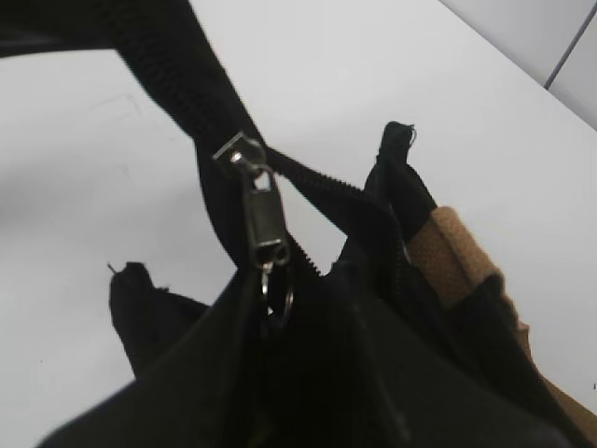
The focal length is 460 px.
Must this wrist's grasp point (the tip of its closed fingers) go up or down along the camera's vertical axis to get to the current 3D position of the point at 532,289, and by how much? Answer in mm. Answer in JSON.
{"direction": "down", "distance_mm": 32}

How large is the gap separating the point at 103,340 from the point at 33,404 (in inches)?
2.05

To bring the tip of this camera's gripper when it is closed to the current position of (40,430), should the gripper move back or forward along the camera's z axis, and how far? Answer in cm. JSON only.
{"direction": "forward", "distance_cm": 15.2}

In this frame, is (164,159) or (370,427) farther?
(164,159)

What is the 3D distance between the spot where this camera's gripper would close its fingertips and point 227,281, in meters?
0.209

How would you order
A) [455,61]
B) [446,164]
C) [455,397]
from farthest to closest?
[455,61] → [446,164] → [455,397]

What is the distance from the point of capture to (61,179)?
1.220ft

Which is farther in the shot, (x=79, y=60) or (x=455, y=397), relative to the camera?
(x=79, y=60)

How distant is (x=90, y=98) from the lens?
42.0 cm

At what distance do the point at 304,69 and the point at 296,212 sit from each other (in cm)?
16.2

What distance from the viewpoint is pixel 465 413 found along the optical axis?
0.061 metres

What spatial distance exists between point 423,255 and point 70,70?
414mm

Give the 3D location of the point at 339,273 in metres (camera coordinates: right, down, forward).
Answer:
(0.009, 0.016, 0.110)

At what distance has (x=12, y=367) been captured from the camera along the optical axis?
0.294 meters

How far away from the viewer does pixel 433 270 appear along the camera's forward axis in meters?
0.154

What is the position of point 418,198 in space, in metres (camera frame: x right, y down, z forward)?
(0.040, -0.003, 0.154)

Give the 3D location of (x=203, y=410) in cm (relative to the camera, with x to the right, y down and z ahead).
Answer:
(-1.3, 2.8, 6.2)

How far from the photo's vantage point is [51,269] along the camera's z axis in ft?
1.081

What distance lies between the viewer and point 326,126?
0.401 meters

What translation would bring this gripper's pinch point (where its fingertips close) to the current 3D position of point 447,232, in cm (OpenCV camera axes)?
(4.9, -1.7, 2.9)

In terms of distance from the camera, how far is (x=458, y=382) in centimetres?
7.0

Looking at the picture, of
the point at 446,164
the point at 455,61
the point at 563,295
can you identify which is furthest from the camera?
the point at 455,61

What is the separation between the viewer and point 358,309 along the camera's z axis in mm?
93

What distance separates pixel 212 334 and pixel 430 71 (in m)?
0.408

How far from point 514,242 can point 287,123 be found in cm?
20.6

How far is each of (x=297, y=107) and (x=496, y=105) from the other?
17.9cm

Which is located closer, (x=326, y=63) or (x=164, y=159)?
(x=164, y=159)
